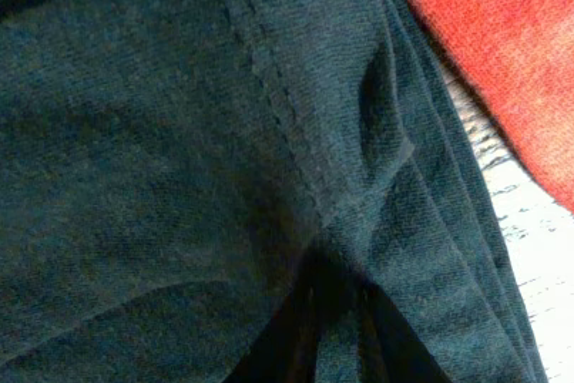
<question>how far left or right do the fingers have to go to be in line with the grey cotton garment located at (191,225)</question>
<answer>1.1 in to the left</answer>
